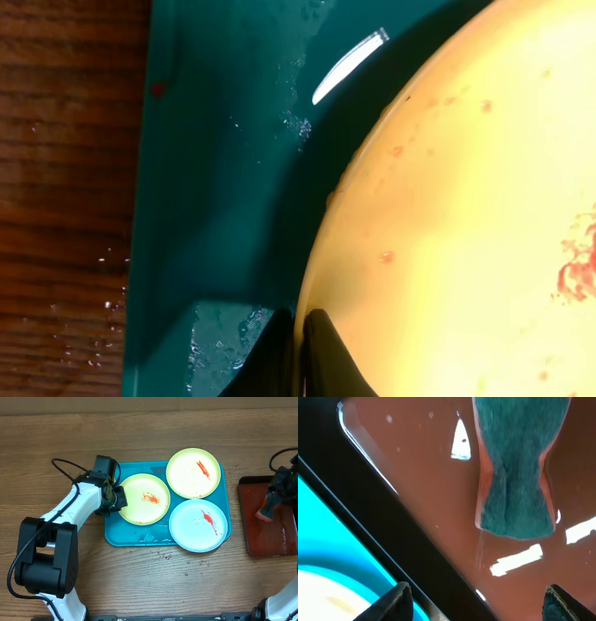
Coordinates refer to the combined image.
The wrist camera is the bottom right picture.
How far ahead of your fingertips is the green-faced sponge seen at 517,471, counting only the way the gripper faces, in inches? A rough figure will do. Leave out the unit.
3
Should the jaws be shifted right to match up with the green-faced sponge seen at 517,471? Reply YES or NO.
YES
